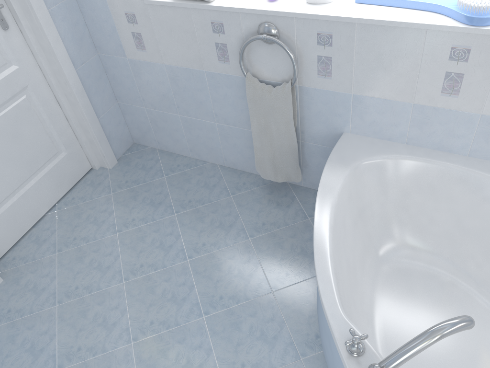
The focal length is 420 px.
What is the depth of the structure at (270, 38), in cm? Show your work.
Endpoints: (261, 23), (292, 87)
Real size ≈ 31.6 cm
Apparent size = √((292 - 261)² + (87 - 23)²) = 71 px
Depth = focal length · real size / apparent size = 420 · 31.6 / 71 = 186.9 cm
